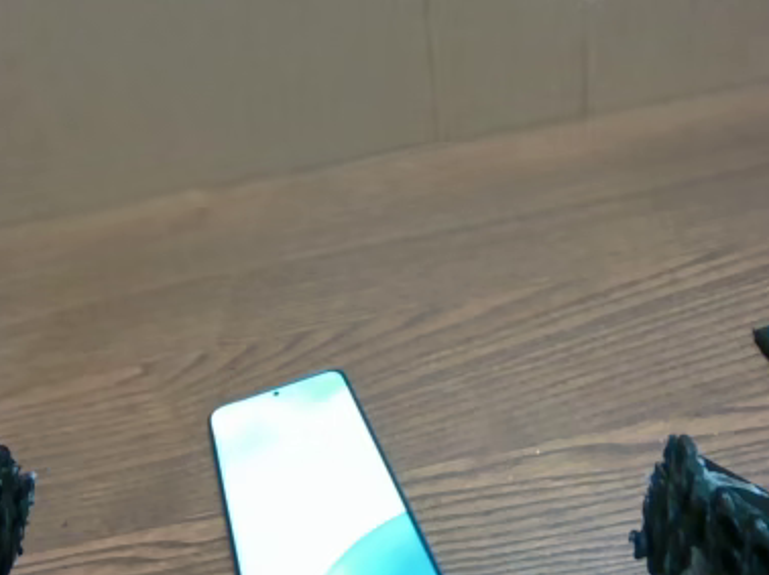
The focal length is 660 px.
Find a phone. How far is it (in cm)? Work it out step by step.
Position in the image: (328, 541)
Endpoints: (232, 544), (398, 488)
Size in pixels = sqrt((398 - 232)^2 + (544 - 488)^2) = 175 px
True size ≈ 7.4 cm
Depth = focal length * true size / size in pixels = 660 * 7.4 / 175 = 27.9 cm
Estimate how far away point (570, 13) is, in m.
0.594
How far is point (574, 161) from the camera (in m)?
0.557
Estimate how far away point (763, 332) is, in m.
0.341
